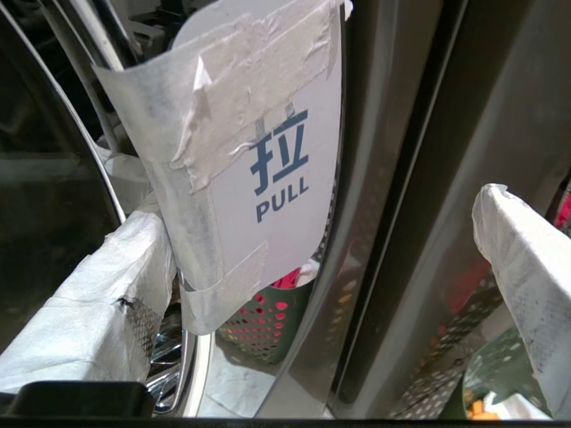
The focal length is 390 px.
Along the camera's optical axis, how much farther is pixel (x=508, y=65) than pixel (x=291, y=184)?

28 millimetres

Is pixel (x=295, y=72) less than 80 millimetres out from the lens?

No

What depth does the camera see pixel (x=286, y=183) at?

144 millimetres

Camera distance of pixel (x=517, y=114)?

201 millimetres

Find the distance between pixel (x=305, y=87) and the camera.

128 millimetres

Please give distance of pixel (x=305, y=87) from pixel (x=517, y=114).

138 millimetres

